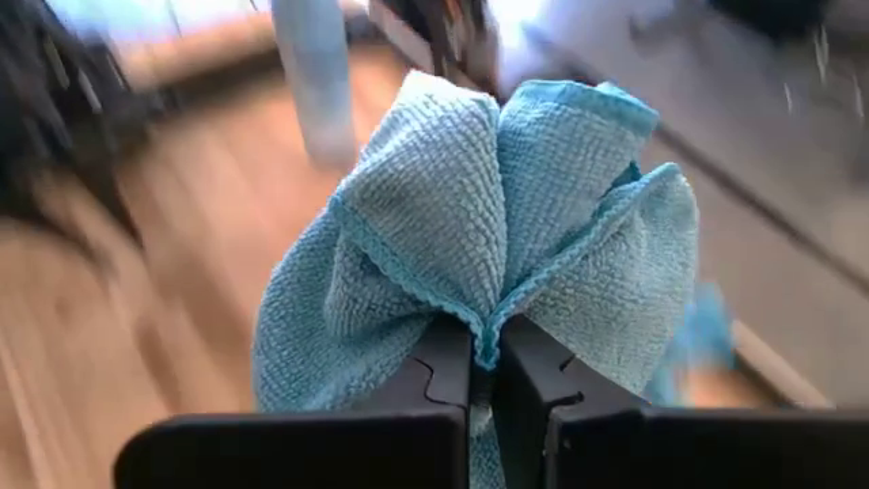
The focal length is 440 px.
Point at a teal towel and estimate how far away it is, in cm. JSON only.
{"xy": [489, 231], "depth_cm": 9.4}
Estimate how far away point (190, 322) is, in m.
0.373
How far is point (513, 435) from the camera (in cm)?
7.7
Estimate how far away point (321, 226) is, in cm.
11.0
